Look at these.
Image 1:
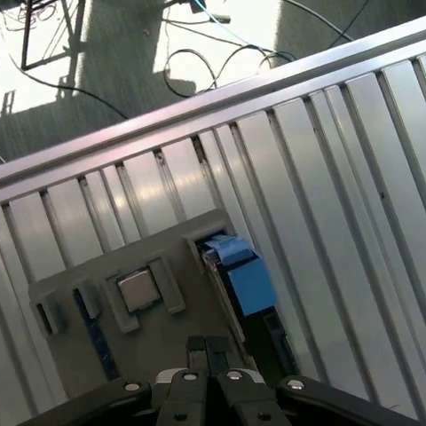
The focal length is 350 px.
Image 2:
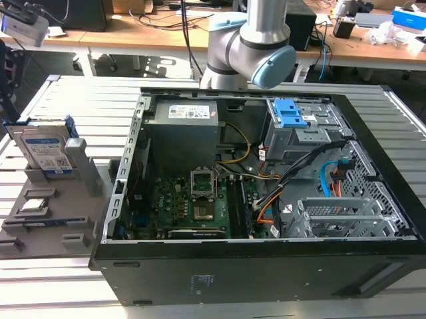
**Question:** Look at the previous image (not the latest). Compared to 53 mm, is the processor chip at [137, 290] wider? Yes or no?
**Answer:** No

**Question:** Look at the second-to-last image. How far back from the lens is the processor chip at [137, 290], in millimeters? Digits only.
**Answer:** 327

